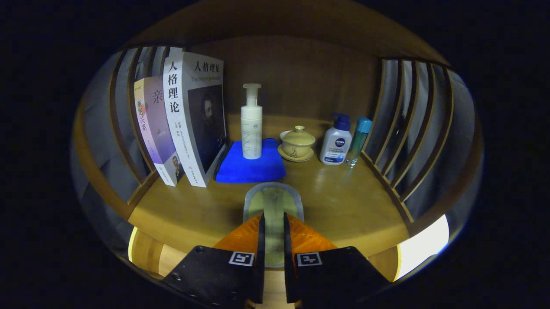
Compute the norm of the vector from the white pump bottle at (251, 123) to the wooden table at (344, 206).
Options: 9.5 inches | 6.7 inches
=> 9.5 inches
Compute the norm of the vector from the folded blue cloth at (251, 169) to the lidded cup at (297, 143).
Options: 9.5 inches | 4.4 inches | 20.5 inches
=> 4.4 inches
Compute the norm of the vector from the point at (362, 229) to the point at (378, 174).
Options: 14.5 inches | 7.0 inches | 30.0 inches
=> 7.0 inches
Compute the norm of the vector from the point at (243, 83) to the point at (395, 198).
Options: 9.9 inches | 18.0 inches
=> 18.0 inches
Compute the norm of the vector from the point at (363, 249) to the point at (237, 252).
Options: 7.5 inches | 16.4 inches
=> 7.5 inches
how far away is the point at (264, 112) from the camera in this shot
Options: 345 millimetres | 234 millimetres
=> 345 millimetres
